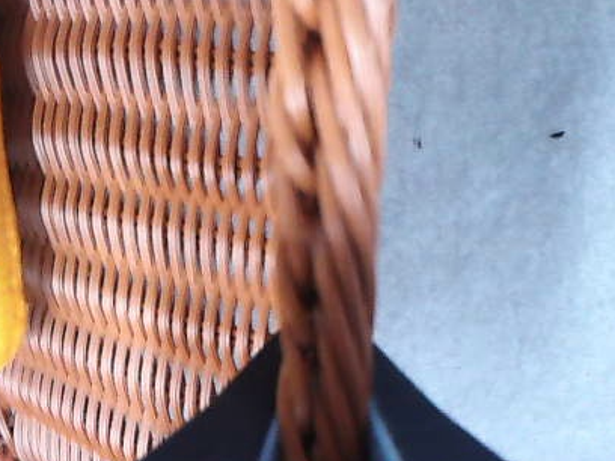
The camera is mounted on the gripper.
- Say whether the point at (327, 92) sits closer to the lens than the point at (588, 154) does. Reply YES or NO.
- YES
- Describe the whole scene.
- A brown woven wicker basket fills the left side of the view, with its thick, twisted rim running down the middle, close to the camera and blurry. Part of a yellow object shows at the left edge. On the right is a plain grey surface with a couple of small dark specks, and dark shapes are visible at the bottom.
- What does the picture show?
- It shows a close-up of a brown wicker basket's woven side and twisted rim next to a plain grey surface.
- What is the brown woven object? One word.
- Basket
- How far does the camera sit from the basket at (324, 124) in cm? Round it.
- It's 9 cm away.
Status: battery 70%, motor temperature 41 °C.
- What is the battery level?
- The battery level is 70%.
